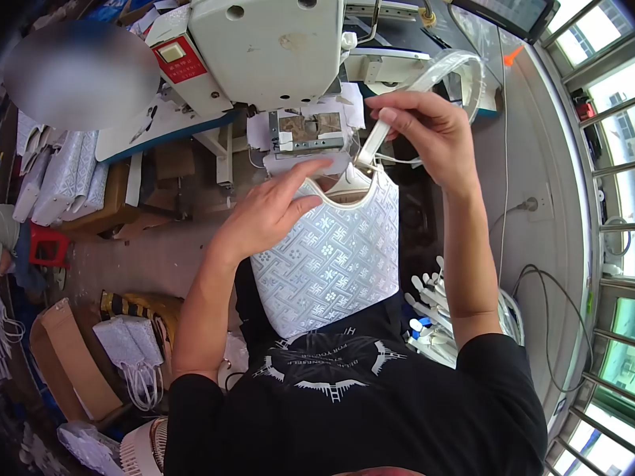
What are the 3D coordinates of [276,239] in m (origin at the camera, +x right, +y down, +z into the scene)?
(-0.050, 0.001, 0.299)

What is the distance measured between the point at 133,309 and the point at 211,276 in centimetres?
103.4

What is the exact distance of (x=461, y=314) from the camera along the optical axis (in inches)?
12.50

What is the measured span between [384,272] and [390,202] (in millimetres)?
135

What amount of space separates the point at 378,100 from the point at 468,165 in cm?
11.3

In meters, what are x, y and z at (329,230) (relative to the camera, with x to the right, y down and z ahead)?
(0.017, -0.011, 0.360)

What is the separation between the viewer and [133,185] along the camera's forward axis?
2.105 feet

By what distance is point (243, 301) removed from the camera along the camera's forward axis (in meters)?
0.572

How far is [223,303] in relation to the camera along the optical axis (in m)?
0.309

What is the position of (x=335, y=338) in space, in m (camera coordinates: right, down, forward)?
(0.028, 0.159, 0.368)

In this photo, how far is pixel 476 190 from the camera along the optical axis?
9.04 inches

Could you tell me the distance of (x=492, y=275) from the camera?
11.26 inches

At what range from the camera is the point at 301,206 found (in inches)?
12.06

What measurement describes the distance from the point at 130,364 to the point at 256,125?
1263 millimetres

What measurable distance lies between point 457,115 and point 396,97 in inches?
2.44

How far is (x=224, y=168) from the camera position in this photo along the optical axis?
3.384 ft

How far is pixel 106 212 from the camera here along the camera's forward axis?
0.575 m
